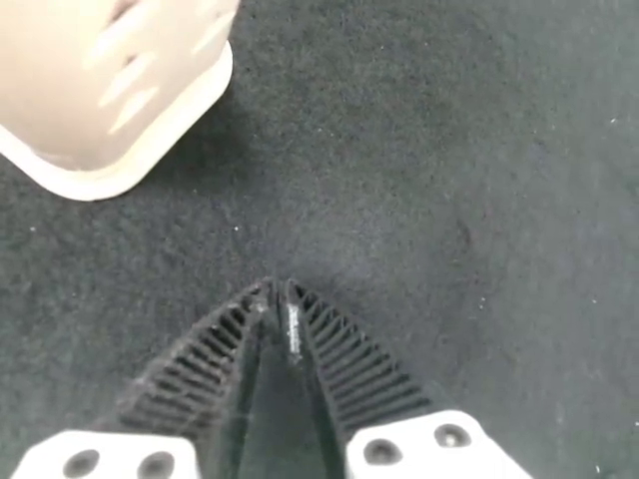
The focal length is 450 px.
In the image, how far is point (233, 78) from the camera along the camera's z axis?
151mm

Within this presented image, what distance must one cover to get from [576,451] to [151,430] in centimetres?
17.6

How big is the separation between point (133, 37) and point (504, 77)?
0.528 ft

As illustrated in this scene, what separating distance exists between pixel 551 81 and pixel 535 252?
0.077 metres

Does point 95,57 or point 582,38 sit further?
point 582,38

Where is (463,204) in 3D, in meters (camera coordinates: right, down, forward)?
(0.058, -0.010, 0.176)

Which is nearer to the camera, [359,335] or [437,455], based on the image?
[437,455]

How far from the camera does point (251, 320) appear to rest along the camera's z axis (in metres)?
0.111

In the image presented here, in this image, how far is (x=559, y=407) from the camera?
0.180 metres

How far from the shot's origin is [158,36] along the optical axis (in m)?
0.087

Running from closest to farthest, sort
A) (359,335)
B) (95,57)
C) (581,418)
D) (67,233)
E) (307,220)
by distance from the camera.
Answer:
(95,57) → (359,335) → (67,233) → (307,220) → (581,418)

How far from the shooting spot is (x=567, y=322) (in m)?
0.186

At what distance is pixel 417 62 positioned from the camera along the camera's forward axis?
0.177 m

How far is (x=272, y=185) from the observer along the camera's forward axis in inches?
5.91

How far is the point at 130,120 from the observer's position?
0.105 m

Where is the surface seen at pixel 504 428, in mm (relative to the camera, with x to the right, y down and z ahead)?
(71, 74, 170)

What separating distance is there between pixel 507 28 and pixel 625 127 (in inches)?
2.99

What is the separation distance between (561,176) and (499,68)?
0.053m

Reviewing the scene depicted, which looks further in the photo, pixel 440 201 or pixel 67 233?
pixel 440 201

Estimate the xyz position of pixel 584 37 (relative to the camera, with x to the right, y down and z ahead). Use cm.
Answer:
(12.5, -9.0, 21.1)

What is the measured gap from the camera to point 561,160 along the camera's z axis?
0.196m

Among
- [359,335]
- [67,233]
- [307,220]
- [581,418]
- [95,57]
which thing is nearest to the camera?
[95,57]

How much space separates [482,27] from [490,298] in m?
0.112
